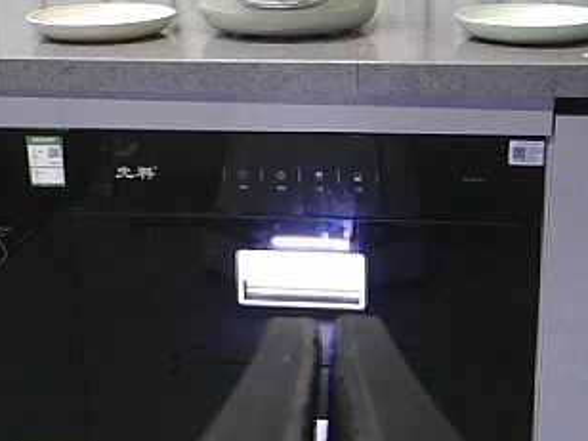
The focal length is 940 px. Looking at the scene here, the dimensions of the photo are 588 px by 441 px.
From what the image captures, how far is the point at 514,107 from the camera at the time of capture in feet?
3.556

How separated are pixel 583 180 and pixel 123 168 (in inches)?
21.92

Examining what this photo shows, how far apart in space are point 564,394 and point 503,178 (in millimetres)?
296

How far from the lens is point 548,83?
1.055 m

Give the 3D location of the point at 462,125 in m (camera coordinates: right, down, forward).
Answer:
(0.199, -0.112, 1.101)

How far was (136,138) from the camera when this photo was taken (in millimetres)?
1169

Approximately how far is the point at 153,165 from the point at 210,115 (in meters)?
0.100

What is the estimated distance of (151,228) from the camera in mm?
1209

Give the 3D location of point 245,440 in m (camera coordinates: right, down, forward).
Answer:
(-0.004, 0.020, 0.089)

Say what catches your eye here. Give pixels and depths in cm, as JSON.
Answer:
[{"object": "green-and-white sticker", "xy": [48, 157], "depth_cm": 119.5}, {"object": "white brand characters", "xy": [136, 172], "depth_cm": 118.6}]

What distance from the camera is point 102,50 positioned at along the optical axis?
118.1 centimetres

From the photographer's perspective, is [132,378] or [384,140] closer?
[384,140]

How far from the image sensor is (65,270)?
1.246 metres

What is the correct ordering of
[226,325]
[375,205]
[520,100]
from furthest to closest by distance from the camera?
1. [226,325]
2. [375,205]
3. [520,100]

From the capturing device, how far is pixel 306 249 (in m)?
1.190

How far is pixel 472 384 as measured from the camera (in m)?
1.222

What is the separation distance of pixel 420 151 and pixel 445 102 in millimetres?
68

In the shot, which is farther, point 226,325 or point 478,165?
point 226,325
